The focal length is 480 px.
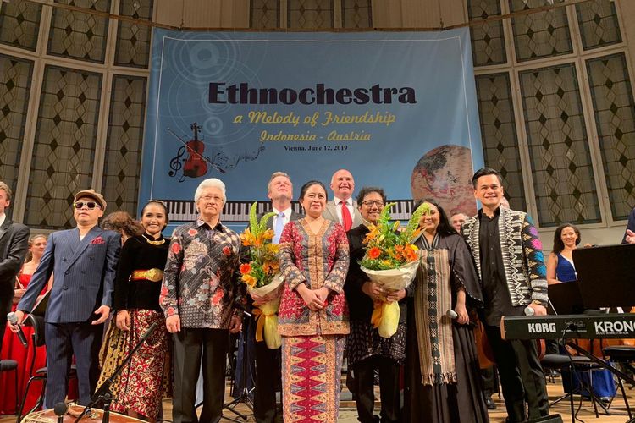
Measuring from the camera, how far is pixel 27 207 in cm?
756

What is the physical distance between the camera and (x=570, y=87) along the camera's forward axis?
8164 millimetres

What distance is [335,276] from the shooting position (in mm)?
2465

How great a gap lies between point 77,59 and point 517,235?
7970 millimetres

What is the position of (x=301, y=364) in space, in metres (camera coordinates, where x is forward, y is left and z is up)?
(2.42, 0.08, -0.76)

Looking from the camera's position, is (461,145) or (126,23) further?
(126,23)

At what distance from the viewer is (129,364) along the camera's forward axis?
2.79 metres

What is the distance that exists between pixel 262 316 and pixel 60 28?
7.76 m

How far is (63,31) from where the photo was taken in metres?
8.19

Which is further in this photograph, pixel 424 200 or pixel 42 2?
pixel 42 2

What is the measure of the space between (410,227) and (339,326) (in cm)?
62

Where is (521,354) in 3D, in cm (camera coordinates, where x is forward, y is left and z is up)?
(256, -108, -76)

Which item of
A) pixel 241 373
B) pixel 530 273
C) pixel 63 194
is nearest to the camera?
pixel 530 273

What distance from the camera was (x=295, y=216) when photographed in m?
3.40

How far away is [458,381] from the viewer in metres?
2.54

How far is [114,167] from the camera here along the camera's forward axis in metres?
8.03

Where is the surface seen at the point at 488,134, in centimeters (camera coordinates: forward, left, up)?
(841, -296, 135)

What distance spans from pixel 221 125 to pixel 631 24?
6.84 meters

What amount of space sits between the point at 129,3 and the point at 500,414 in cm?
863

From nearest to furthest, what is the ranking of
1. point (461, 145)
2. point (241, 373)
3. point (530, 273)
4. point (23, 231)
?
point (530, 273) < point (23, 231) < point (241, 373) < point (461, 145)

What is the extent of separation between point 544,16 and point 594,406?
7.32 meters

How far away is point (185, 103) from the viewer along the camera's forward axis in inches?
231

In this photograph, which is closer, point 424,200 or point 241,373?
point 424,200
